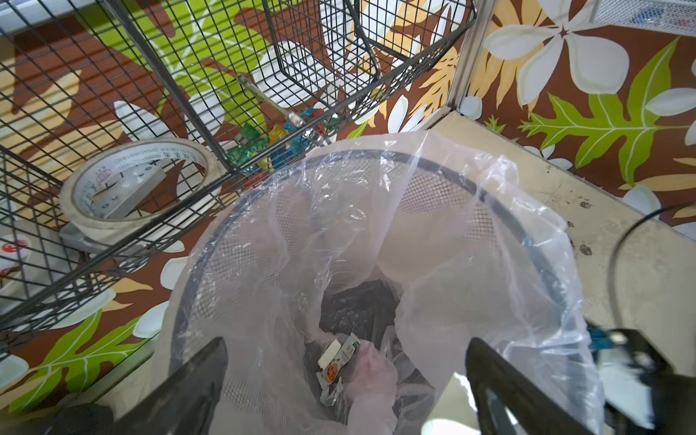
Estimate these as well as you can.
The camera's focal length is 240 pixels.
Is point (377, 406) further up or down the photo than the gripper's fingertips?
Point (377, 406) is further down in the photo.
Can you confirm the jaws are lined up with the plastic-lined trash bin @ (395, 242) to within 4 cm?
No
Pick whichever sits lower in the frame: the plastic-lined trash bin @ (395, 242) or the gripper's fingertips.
The gripper's fingertips are lower in the frame.
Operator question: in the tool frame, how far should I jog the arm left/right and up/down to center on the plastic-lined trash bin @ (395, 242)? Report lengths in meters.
It's 0.050 m to the right and 0.046 m down.
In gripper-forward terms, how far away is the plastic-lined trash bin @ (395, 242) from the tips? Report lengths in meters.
Something like 0.147 m.
